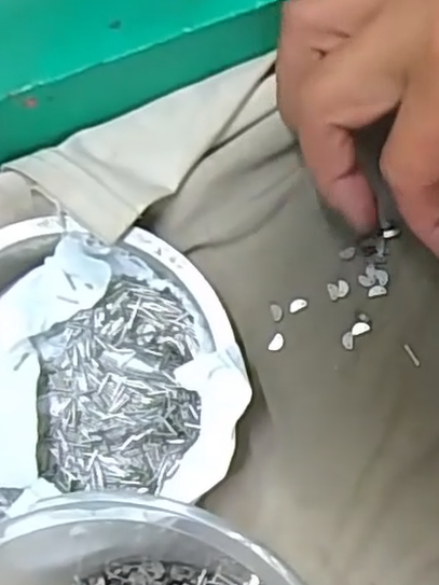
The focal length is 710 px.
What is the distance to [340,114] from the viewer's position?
225 mm

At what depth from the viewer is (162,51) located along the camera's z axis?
0.269 m

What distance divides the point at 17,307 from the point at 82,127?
7.2cm

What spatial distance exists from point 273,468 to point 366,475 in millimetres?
34

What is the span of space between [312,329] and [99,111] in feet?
0.370

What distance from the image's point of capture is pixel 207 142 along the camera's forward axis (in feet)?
0.898

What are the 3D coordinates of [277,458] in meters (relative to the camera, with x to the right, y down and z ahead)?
(0.021, 0.060, 0.250)

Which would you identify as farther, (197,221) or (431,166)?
(197,221)

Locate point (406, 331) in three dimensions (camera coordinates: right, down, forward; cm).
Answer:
(6.9, 1.4, 25.8)

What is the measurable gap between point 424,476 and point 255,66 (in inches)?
6.40

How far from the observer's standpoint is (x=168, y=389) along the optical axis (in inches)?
10.65

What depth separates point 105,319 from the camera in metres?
0.283

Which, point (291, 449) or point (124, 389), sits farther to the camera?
point (124, 389)

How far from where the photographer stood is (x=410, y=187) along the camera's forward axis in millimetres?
225

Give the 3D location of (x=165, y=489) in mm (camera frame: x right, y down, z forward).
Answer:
(-18, 65, 232)

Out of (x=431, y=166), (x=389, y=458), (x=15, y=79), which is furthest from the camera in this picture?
(x=15, y=79)

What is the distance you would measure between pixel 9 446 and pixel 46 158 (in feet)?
0.346

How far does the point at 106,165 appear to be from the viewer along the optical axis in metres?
0.278

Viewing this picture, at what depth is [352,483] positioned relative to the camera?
0.241m

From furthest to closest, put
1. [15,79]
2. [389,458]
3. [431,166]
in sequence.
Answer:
[15,79]
[389,458]
[431,166]

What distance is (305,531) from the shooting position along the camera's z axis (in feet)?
0.788

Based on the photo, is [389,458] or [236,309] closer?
[389,458]

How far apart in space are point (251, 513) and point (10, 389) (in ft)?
0.335
